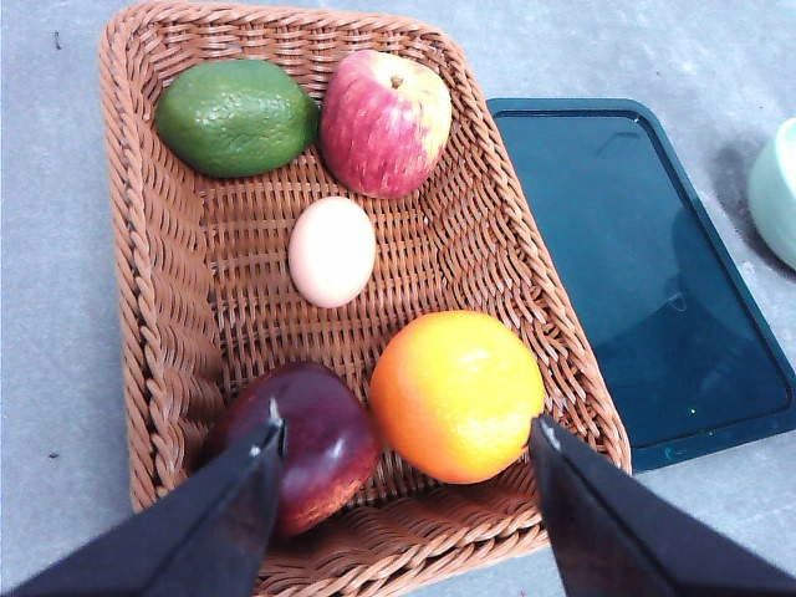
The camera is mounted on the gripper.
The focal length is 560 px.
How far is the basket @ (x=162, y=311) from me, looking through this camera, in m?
Roughly 0.227 m
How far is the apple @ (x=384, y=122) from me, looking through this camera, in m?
Roughly 0.283 m
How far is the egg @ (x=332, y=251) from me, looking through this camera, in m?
Roughly 0.271 m
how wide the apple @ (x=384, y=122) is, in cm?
Roughly 6.8 cm
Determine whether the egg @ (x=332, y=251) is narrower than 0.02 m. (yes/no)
No
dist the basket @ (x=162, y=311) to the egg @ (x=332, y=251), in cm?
Roughly 8.1 cm
